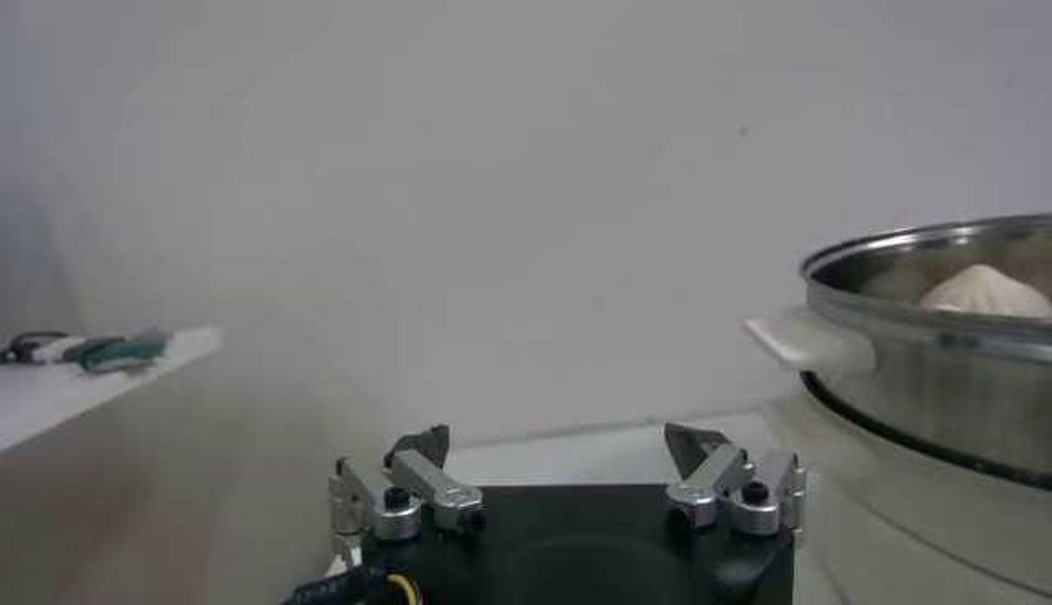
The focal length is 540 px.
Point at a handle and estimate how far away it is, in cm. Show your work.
Location: (809, 342)
Edge pixels: (753, 337), (868, 340)
Size in the image = √((868 - 753)² + (340 - 337)²) = 115 px
Real size ≈ 6.3 cm
Depth = focal length · real size / size in the image = 540 · 6.3 / 115 = 29.6 cm
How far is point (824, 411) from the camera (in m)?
0.323
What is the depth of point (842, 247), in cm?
41.3
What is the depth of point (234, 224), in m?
0.631
